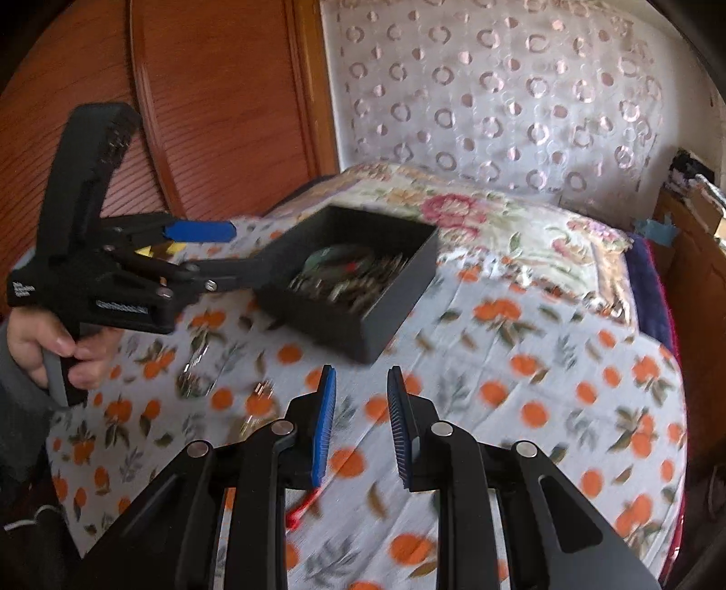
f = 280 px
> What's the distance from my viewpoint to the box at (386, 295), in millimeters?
179 millimeters.
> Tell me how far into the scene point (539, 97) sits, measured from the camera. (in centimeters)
108.0 centimeters.
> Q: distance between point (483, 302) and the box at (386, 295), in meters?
0.110 meters.
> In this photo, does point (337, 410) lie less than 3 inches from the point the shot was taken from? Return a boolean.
False
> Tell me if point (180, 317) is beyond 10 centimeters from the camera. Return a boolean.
True
